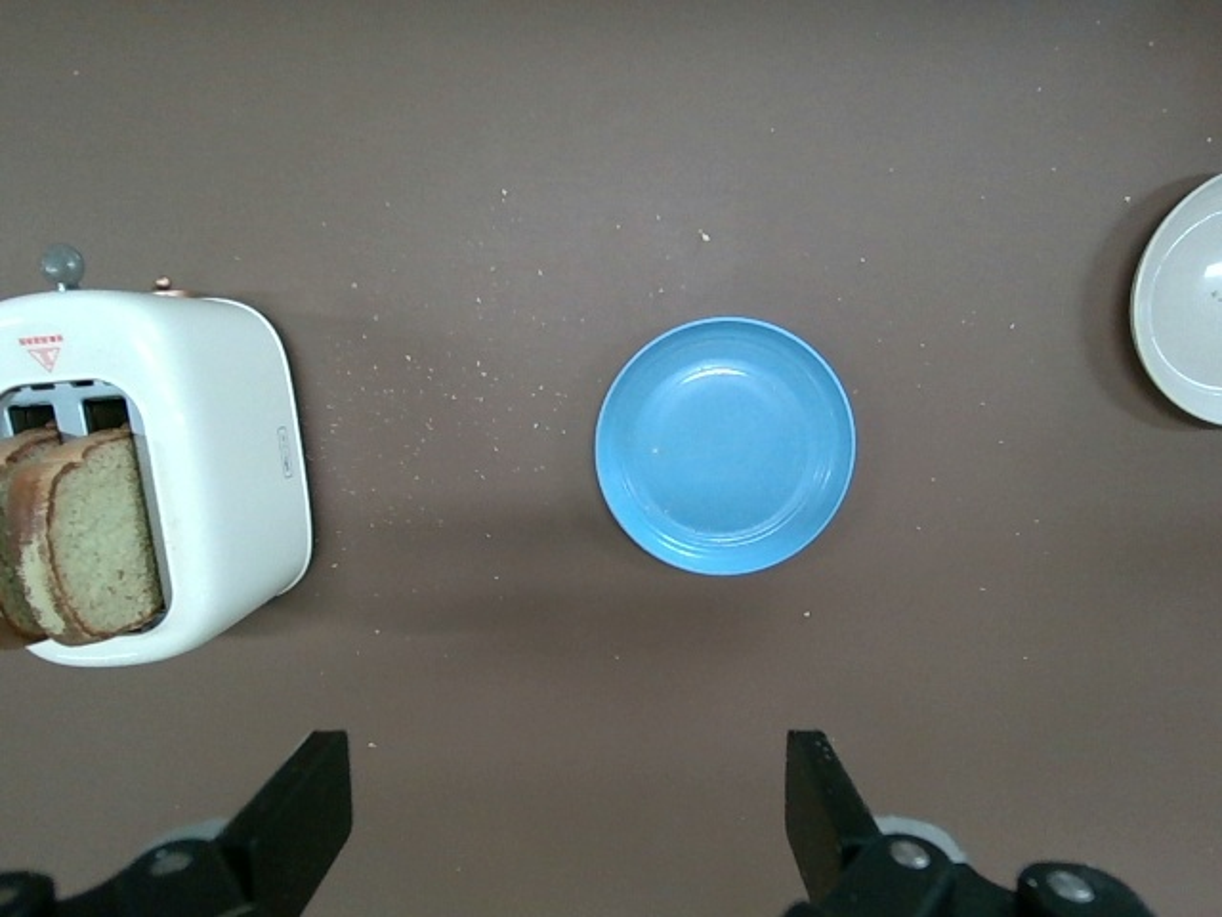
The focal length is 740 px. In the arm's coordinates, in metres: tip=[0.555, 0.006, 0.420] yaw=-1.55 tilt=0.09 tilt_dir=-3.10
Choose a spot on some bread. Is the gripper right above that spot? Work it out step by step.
Bread: at (79, 516)
Going straight down, the gripper lands at: (603, 454)
Offset right in the picture ≈ -0.266 m
Offset up in the picture ≈ 0.005 m (measured parallel to the ground, though from here the point appears below the landing spot)
Picture right, in the arm's axes = (cos(yaw), sin(yaw)) = (cos(-1.55), sin(-1.55)) = (0.021, -1.000)
Picture up, in the arm's axes = (-sin(yaw), cos(yaw)) = (1.000, 0.021)
Move = offset right × picture right + offset up × picture up = -0.266 × (0.021, -1.000) + 0.005 × (1.000, 0.021) = (-0.001, 0.266) m
Goal = tip + move = (0.555, 0.006) + (-0.001, 0.266) = (0.554, 0.272) m
Distance to move = √((-0.001)² + 0.266²) = 0.266 m
Lined up (within 0.02 m)? 0.266 ≥ 0.02, so no
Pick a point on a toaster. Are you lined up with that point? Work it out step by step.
Toaster: at (172, 363)
Going straight down, the gripper lands at: (603, 454)
Offset right in the picture ≈ -0.242 m
Offset up in the picture ≈ 0.080 m
Picture right, in the arm's axes = (cos(yaw), sin(yaw)) = (cos(-1.55), sin(-1.55)) = (0.021, -1.000)
Picture up, in the arm's axes = (-sin(yaw), cos(yaw)) = (1.000, 0.021)
Move = offset right × picture right + offset up × picture up = -0.242 × (0.021, -1.000) + 0.080 × (1.000, 0.021) = (0.075, 0.244) m
Goal = tip + move = (0.555, 0.006) + (0.075, 0.244) = (0.630, 0.250) m
Distance to move = √(0.075² + 0.244²) = 0.255 m
Lined up (within 0.02 m)? 0.255 ≥ 0.02, so no
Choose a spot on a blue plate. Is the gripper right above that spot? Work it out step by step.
Blue plate: at (722, 438)
Going straight down, the gripper lands at: (603, 454)
Offset right in the picture ≈ 0.093 m
Offset up in the picture ≈ 0.008 m
Picture right, in the arm's axes = (cos(yaw), sin(yaw)) = (cos(-1.55), sin(-1.55)) = (0.021, -1.000)
Picture up, in the arm's axes = (-sin(yaw), cos(yaw)) = (1.000, 0.021)
Move = offset right × picture right + offset up × picture up = 0.093 × (0.021, -1.000) + 0.008 × (1.000, 0.021) = (0.010, -0.093) m
Goal = tip + move = (0.555, 0.006) + (0.010, -0.093) = (0.565, -0.087) m
Distance to move = √(0.010² + (-0.093)²) = 0.094 m
Lined up (within 0.02 m)? 0.094 ≥ 0.02, so no
